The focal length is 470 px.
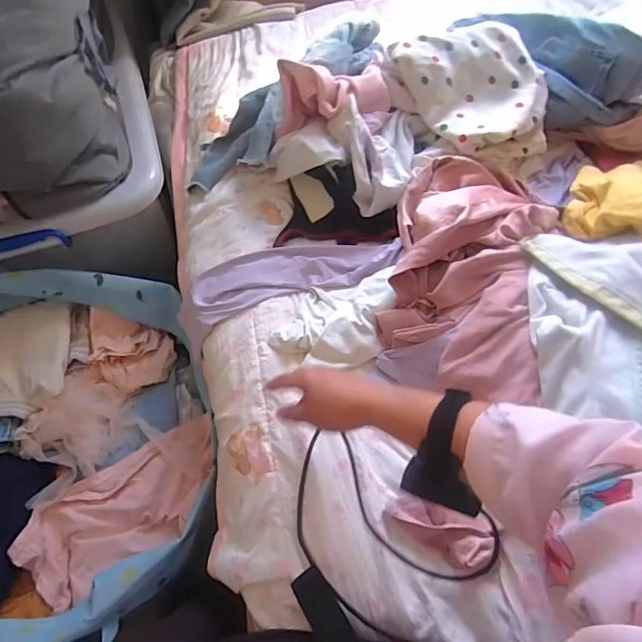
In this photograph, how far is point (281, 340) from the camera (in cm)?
60.3

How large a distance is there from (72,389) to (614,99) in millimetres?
1017

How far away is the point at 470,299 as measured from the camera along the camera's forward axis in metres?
0.586

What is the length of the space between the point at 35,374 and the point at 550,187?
0.938 meters

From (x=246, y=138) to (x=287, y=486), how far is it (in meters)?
0.544

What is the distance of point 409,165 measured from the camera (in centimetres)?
73.4

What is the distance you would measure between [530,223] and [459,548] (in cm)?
40.4

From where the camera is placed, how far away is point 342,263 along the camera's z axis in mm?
688

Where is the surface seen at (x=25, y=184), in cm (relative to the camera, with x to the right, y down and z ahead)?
(-45.1, -20.8, 72.0)

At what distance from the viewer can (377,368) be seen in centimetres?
62.1

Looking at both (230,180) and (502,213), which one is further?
(230,180)

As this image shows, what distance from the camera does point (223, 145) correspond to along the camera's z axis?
818mm

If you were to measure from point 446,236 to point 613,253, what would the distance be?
0.621 feet

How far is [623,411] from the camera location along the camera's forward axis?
18.57 inches

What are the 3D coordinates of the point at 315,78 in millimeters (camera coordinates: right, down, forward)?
(-8, -350, 679)

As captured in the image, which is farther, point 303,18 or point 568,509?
point 303,18

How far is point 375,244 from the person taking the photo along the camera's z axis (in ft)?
2.345

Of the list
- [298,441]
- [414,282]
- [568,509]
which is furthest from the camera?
[414,282]

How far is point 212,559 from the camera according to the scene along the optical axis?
602mm

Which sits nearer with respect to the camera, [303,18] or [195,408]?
[195,408]

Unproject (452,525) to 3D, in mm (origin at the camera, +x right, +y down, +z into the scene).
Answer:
(143, 222, 512)

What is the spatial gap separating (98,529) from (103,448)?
12.2 centimetres

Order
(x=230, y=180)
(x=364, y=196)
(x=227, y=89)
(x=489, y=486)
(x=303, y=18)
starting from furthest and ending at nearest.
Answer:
(x=303, y=18) > (x=227, y=89) > (x=230, y=180) > (x=364, y=196) > (x=489, y=486)
